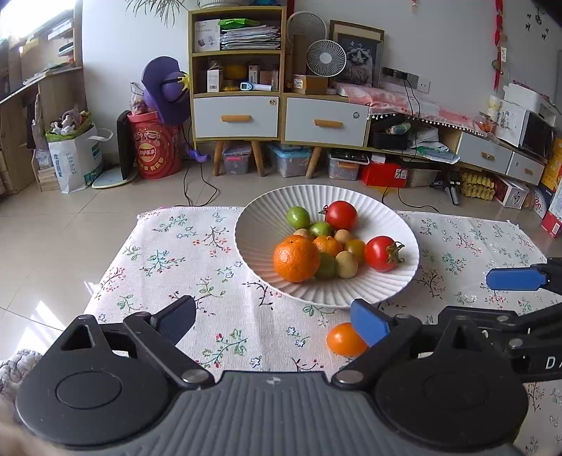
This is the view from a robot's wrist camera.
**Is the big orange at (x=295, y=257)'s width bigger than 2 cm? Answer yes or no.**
Yes

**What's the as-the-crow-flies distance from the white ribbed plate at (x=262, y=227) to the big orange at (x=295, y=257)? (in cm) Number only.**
9.3

